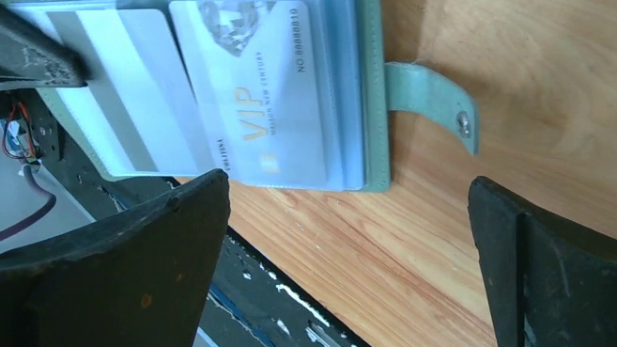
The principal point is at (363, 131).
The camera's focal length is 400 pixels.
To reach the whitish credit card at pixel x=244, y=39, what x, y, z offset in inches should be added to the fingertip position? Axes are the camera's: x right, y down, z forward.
-1.5, -2.1, 0.1
